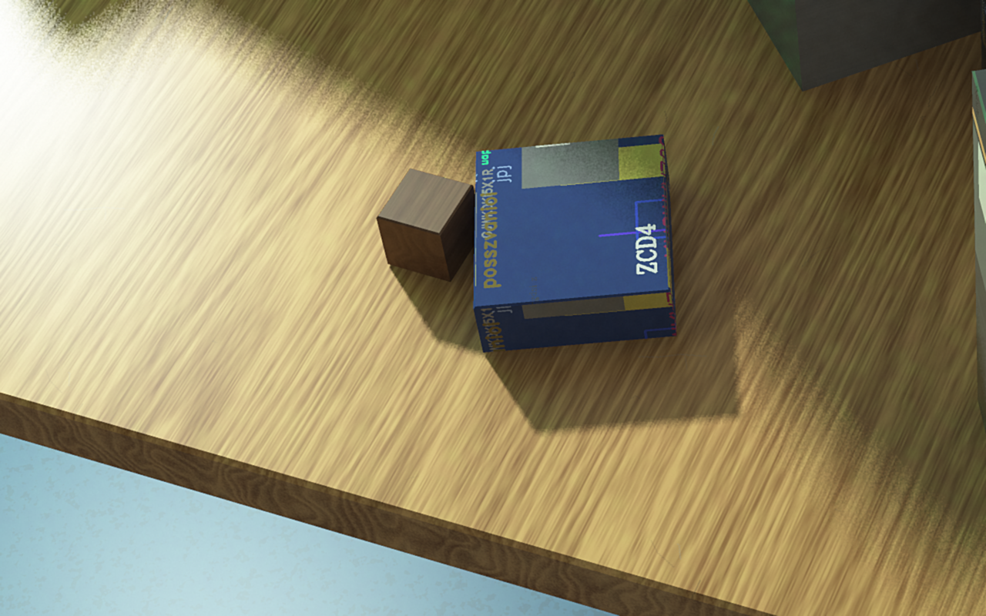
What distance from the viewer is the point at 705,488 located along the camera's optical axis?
1059 millimetres

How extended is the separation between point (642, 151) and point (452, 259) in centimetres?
8.9

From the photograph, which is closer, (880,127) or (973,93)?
(973,93)

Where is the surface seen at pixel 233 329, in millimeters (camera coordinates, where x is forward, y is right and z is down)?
(1147, -106, 9)

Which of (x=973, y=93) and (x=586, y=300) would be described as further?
(x=586, y=300)

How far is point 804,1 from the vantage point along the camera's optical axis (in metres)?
1.153

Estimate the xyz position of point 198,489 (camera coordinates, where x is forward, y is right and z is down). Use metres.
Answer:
(1.127, -0.119, 0.073)

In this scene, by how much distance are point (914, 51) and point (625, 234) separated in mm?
172

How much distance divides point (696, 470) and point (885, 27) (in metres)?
0.230

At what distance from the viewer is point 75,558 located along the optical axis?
210.1 centimetres

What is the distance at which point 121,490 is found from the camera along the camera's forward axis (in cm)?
213.8

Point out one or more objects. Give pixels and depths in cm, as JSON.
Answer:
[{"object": "block", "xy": [428, 224], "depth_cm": 112.9}]

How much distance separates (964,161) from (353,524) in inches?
11.56

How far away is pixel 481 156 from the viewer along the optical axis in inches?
45.36

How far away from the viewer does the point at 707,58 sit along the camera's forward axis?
1.212 meters

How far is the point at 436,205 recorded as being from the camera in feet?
3.724

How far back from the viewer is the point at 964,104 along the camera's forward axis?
1.172m
